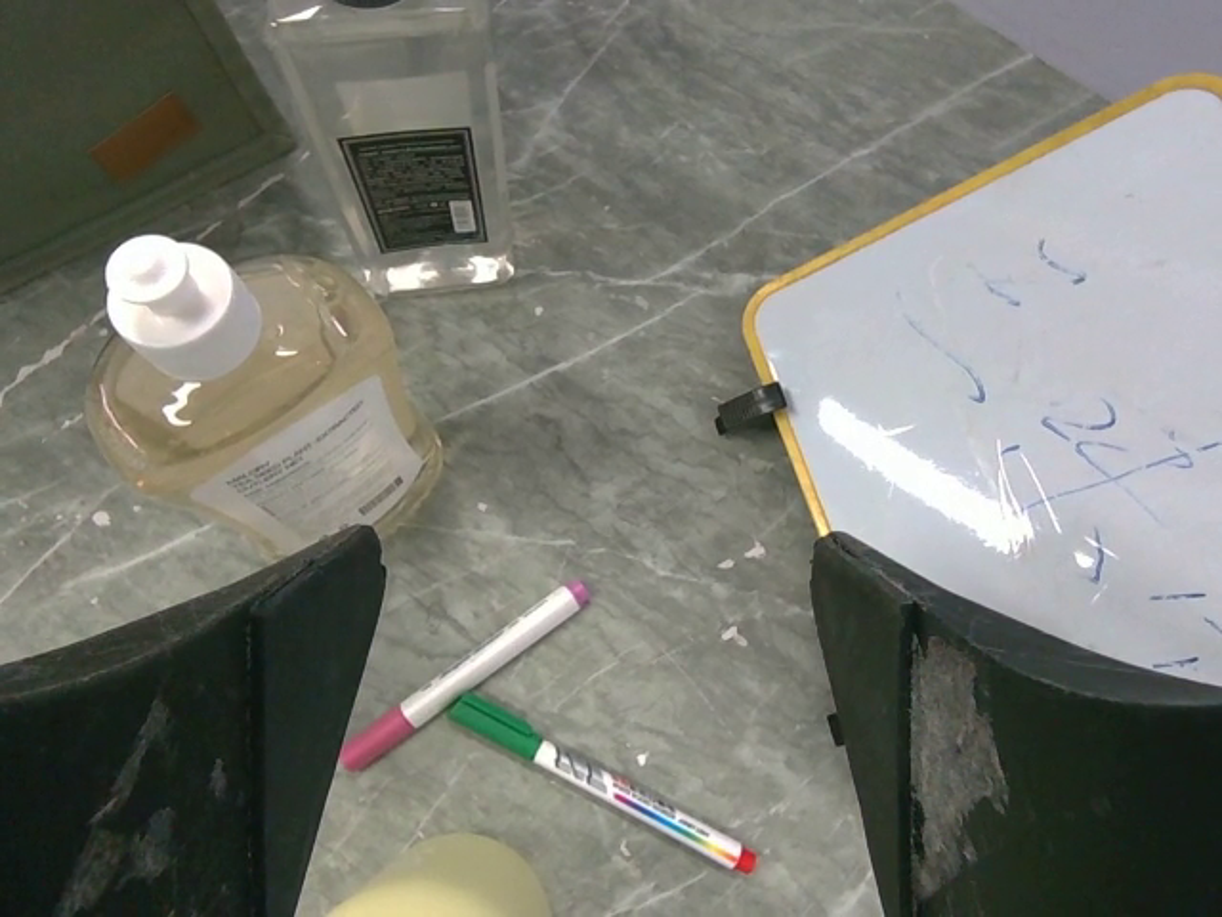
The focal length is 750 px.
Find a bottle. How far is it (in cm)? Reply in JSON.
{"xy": [249, 402], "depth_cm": 20.5}
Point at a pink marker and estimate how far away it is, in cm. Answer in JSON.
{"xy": [401, 721], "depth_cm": 31.2}
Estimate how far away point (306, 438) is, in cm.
23.1
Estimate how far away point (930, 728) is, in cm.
9.6
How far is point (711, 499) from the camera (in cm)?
36.5
